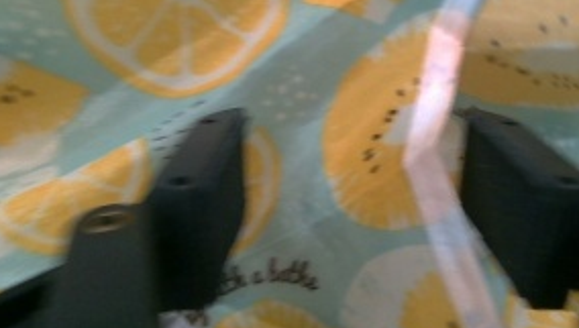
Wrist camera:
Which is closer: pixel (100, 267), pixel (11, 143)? Pixel (100, 267)
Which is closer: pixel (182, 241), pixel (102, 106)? Pixel (182, 241)
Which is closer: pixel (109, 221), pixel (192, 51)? Pixel (109, 221)
